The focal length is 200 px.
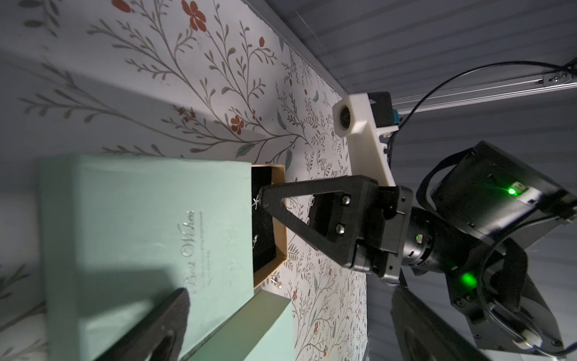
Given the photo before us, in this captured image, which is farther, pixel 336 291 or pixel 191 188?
pixel 336 291

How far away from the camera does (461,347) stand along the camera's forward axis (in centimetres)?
6.1

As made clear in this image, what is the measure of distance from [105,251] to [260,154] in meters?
0.150

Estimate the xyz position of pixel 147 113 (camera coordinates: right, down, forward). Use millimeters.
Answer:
(-84, -37, 121)

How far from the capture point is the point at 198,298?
110mm

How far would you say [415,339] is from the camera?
79 mm

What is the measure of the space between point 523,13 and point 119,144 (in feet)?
1.621

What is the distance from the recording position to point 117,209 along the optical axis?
0.079 m

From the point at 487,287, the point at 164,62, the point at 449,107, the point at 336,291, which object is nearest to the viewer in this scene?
the point at 164,62

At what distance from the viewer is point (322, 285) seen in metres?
0.357

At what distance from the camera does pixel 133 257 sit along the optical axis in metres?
0.084

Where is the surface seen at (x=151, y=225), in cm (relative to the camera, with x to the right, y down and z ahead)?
(-6.0, 1.8, 9.0)

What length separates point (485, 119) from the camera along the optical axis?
21.70 inches

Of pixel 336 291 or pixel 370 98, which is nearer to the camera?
pixel 370 98

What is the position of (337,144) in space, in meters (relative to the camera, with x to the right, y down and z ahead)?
(0.102, -0.070, 0.428)

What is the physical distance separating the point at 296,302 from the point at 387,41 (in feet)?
1.326

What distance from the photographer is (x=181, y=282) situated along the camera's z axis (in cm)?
10.2

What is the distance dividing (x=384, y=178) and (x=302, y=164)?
0.452 feet

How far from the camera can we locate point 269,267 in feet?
0.604

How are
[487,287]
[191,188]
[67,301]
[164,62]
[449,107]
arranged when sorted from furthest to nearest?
[449,107]
[487,287]
[164,62]
[191,188]
[67,301]

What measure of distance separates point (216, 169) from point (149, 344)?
0.256 feet

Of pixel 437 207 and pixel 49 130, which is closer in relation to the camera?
pixel 49 130
